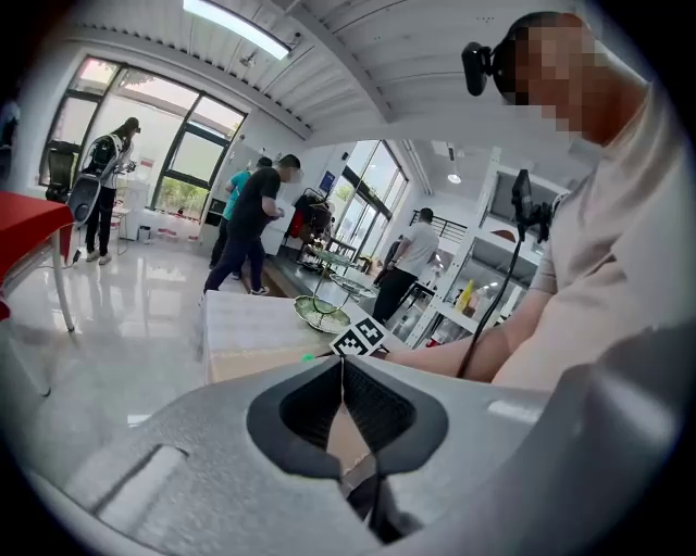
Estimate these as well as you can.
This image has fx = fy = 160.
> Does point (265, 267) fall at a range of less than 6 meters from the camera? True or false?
true
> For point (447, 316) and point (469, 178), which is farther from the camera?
point (469, 178)
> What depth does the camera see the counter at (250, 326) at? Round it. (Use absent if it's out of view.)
roughly 0.4 meters
